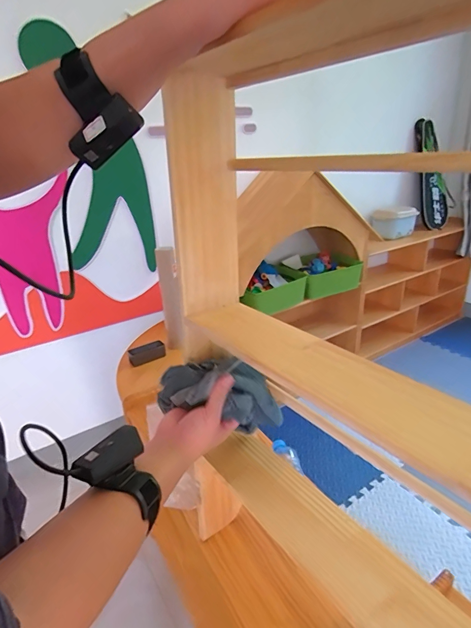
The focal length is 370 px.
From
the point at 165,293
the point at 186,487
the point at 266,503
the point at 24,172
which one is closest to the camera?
the point at 24,172

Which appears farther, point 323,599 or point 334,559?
point 323,599

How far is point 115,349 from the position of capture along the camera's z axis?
4.839ft

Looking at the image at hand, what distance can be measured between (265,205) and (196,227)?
114.5cm

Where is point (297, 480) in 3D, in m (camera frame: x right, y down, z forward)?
(0.095, 0.254, 0.572)

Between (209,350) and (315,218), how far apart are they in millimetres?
1093

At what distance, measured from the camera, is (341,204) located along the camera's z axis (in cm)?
165.2

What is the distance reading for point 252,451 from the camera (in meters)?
0.63

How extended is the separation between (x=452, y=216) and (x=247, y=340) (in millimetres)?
2266

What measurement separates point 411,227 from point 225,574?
1.95 metres

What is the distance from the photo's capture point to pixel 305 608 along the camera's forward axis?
621 mm

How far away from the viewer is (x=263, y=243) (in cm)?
163.9

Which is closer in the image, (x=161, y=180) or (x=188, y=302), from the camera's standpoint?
(x=188, y=302)

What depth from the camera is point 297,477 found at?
57.7cm

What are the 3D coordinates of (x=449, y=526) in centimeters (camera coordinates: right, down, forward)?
(72.8, 72.3, 127.6)

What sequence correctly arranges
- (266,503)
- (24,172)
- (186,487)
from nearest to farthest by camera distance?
(24,172), (266,503), (186,487)

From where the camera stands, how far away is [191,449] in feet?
1.49

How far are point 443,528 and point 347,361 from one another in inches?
49.13

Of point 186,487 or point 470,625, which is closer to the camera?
point 470,625

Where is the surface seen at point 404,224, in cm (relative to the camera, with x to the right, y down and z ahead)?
(91.1, -48.1, 202.4)

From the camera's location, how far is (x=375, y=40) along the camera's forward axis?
0.32m

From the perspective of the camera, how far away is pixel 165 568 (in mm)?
1215

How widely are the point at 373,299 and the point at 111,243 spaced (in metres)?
1.57
